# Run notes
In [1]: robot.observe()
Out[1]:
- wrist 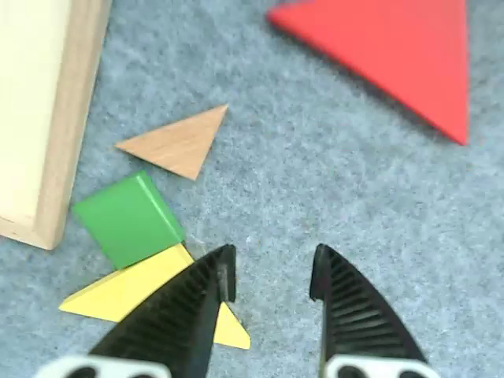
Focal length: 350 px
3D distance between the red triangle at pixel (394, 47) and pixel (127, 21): 10.1 cm
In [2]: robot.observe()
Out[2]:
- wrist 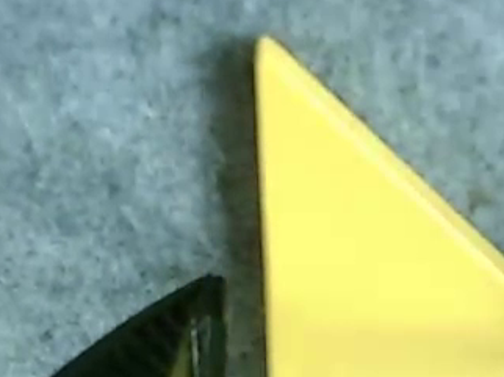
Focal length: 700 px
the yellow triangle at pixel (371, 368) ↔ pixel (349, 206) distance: 3.0 cm
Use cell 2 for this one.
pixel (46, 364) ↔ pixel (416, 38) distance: 9.1 cm
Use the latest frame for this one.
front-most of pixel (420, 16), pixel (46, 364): pixel (420, 16)
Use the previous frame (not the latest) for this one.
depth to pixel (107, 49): 13.7 cm
